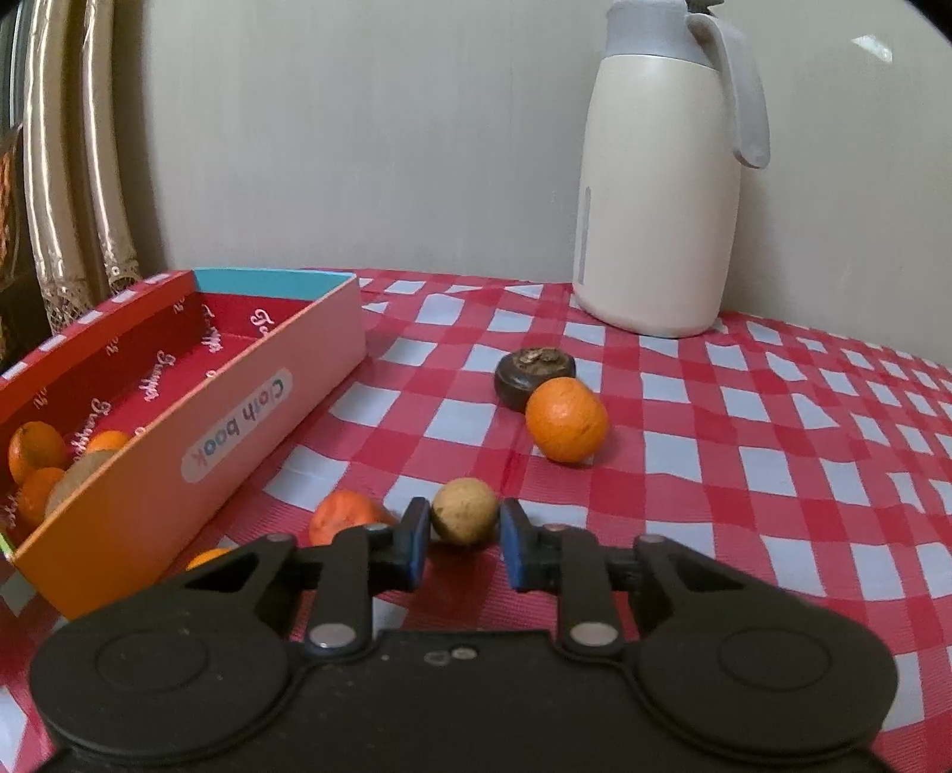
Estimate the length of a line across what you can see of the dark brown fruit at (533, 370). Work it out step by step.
Real size ≈ 4.2 cm
Edges: (496, 395), (562, 351)
Size in the image = √((562 − 496)² + (395 − 351)²) = 79 px
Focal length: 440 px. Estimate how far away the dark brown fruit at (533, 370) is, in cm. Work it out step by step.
Depth = focal length × real size ÷ size in the image = 440 × 4.2 ÷ 79 = 23.4 cm
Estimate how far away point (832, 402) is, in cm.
23.7
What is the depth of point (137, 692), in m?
0.04
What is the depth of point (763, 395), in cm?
24.6
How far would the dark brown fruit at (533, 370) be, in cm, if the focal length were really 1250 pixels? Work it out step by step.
Depth = focal length × real size ÷ size in the image = 1250 × 4.2 ÷ 79 = 66.5 cm
